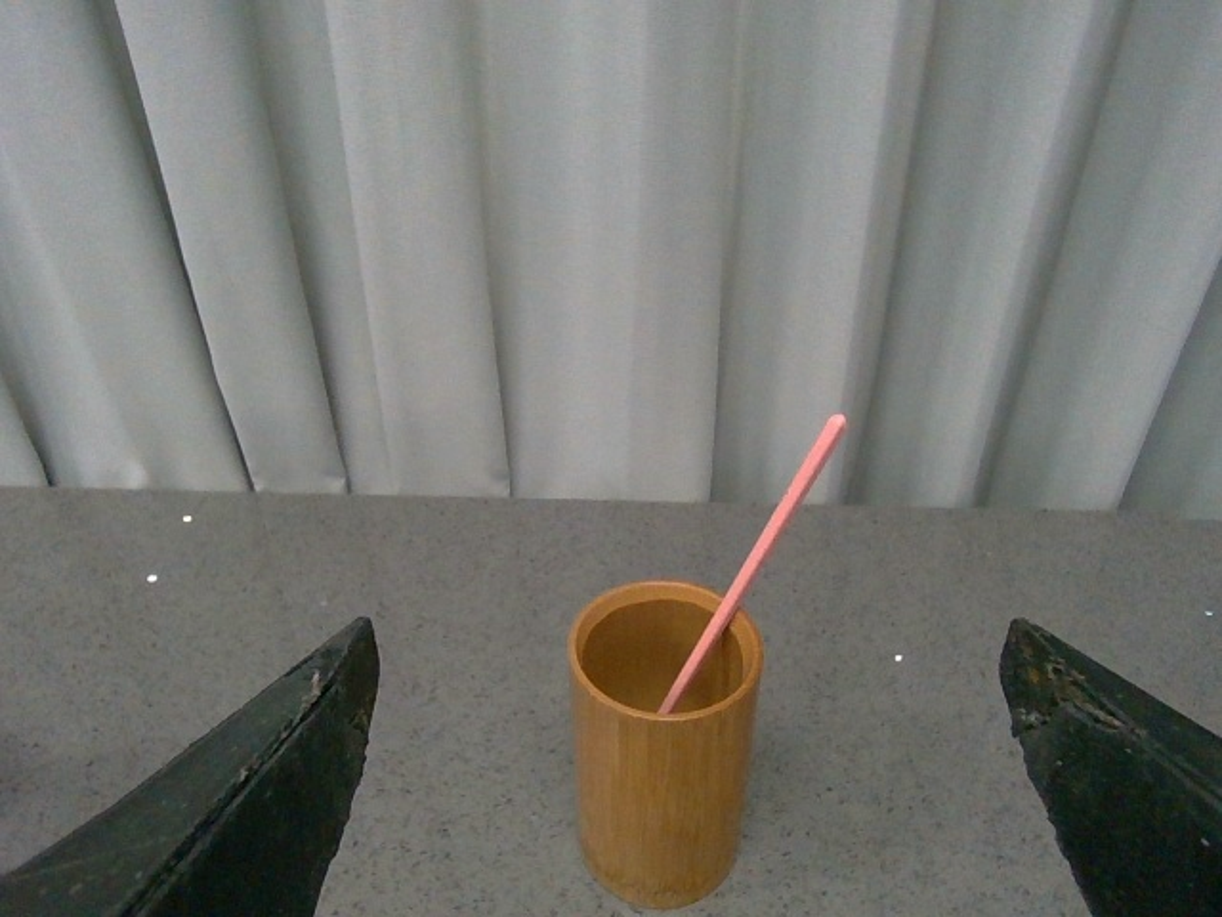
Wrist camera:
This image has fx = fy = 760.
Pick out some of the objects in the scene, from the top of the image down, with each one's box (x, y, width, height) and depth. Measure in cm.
1. gray curtain: [0, 0, 1222, 516], 54.4 cm
2. pink straw: [659, 415, 189, 299], 30.8 cm

